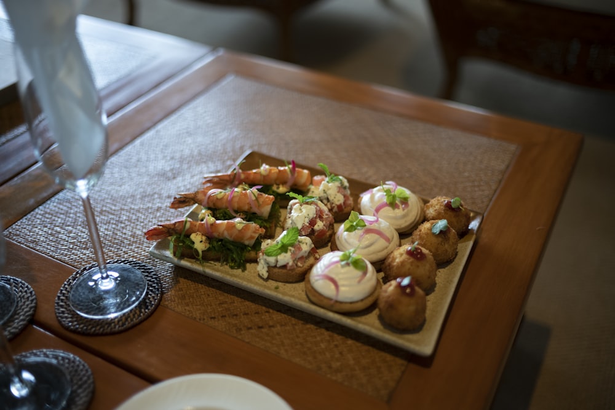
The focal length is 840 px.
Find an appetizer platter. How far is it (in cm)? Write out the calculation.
Pixel: (329, 247)
Edge pixels: (147, 230), (457, 281)
Size in the image = √((457 - 147)² + (281 - 230)²) = 314 px
True size ≈ 25.6 cm
Depth = focal length × true size / size in the image = 840 × 25.6 / 314 = 68.5 cm
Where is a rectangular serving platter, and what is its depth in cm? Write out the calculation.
Pixel: (351, 321)
Edge pixels: (157, 242), (449, 306)
Size in the image = √((449 - 157)² + (306 - 242)²) = 299 px
True size ≈ 23.7 cm
Depth = focal length × true size / size in the image = 840 × 23.7 / 299 = 66.6 cm
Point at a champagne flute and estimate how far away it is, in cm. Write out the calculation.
Pixel: (72, 154)
Edge pixels: (16, 2), (114, 316)
Size in the image = √((114 - 16)² + (316 - 2)²) = 329 px
True size ≈ 23.3 cm
Depth = focal length × true size / size in the image = 840 × 23.3 / 329 = 59.5 cm
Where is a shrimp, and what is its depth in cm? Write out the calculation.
Pixel: (209, 229)
Edge pixels: (147, 229), (264, 230)
Size in the image = √((264 - 147)² + (230 - 229)²) = 117 px
True size ≈ 9.5 cm
Depth = focal length × true size / size in the image = 840 × 9.5 / 117 = 68.2 cm
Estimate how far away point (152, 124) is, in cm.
90.5
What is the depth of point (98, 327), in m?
0.65
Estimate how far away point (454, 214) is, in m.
0.71
